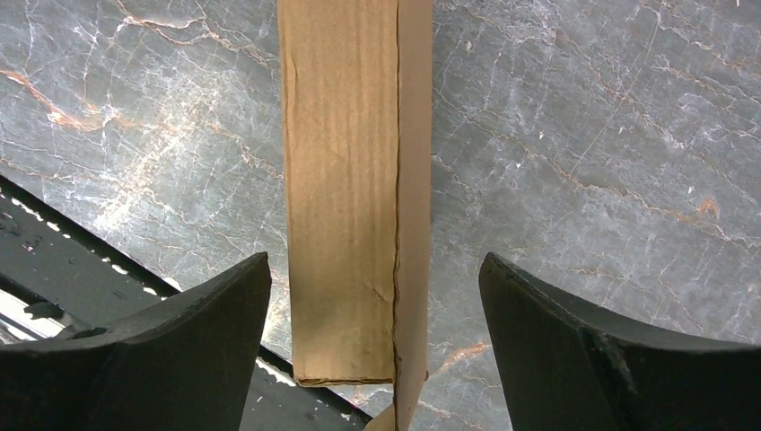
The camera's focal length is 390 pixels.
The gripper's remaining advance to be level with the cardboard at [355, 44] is 0.050 m.
